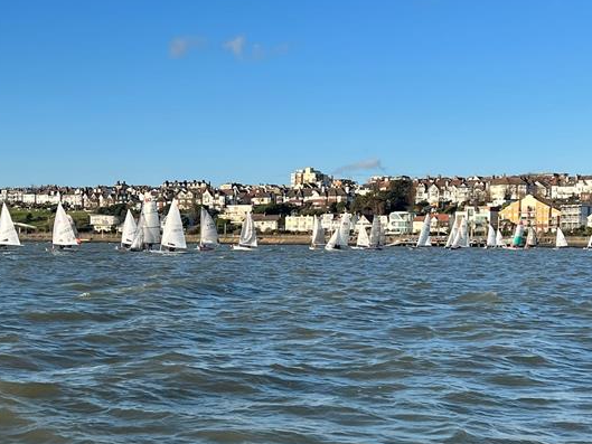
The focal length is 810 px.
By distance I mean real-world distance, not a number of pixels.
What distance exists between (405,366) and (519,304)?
15.6 meters

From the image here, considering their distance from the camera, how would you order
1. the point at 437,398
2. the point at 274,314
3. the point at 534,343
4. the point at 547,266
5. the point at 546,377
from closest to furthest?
the point at 437,398, the point at 546,377, the point at 534,343, the point at 274,314, the point at 547,266

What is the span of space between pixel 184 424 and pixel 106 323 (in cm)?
1161

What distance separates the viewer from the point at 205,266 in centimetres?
5858

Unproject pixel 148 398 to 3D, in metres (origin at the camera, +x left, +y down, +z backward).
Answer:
(1.92, 2.30, -10.36)

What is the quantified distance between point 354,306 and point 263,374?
13919 mm

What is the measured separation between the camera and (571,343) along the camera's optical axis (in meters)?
17.4

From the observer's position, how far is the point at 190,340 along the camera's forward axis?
54.3 feet

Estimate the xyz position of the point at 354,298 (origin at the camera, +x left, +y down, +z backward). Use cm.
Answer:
(-216, 284, -3013)

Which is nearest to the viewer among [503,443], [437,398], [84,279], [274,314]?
[503,443]

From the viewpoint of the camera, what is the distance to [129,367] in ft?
42.4

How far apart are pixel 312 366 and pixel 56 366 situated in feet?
13.9

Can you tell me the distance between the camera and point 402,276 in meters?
48.8

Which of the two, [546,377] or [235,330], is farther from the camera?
[235,330]

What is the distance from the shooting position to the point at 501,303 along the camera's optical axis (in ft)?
91.7

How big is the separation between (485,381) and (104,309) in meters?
14.8

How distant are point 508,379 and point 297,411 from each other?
4240 mm

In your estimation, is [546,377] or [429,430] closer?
[429,430]

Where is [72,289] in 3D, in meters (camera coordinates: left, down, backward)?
(9.43, 2.83, -33.51)

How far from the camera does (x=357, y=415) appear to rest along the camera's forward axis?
31.3ft

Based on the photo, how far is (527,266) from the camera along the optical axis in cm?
7035

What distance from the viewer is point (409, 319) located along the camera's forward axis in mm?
22166

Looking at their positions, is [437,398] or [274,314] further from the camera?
[274,314]
